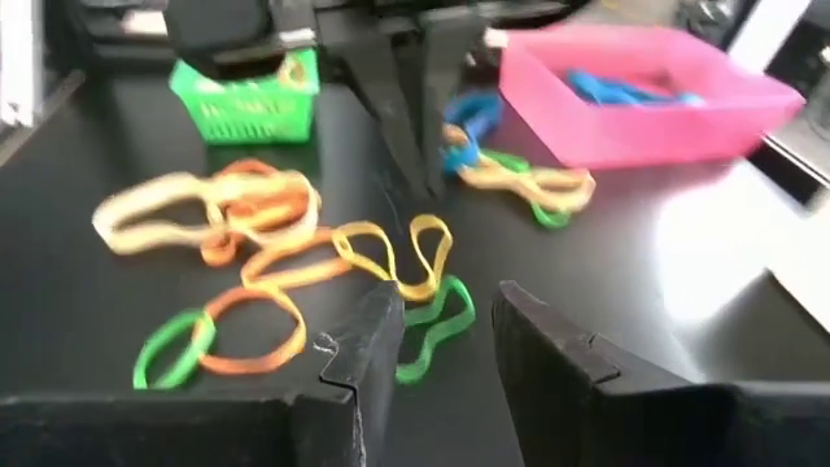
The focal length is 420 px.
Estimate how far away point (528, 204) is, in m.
0.357
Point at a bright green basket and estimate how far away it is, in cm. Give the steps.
Pixel: (252, 110)
Edge pixels: (185, 107), (315, 94)
Apparent span = √((315 - 185)² + (107 - 94)²) = 131 px
Physical span ≈ 10.5 cm
Depth = focal length × physical span / apparent span = 420 × 10.5 / 131 = 33.7 cm
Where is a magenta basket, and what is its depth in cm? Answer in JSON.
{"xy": [598, 136], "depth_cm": 37.3}
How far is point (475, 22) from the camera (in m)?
0.175
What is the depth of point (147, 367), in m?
0.221
